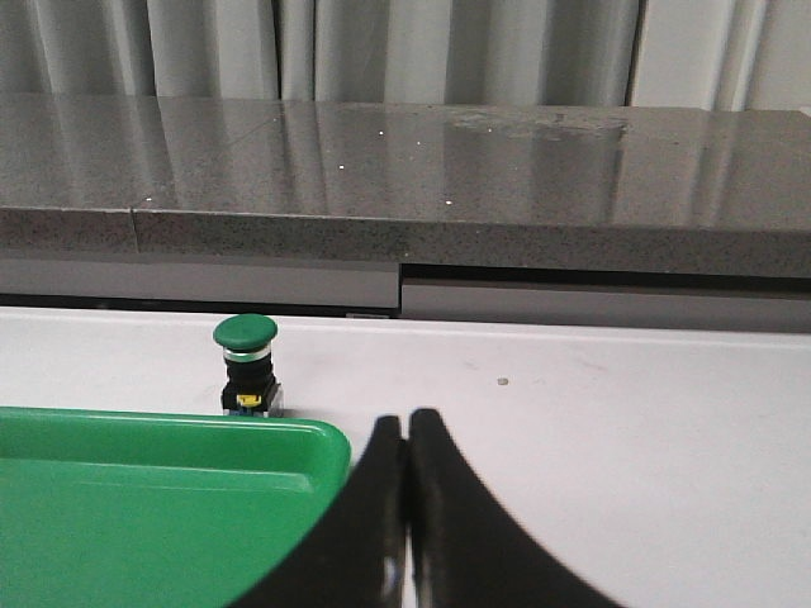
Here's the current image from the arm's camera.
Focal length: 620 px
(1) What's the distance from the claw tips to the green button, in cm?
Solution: Roughly 28.3 centimetres
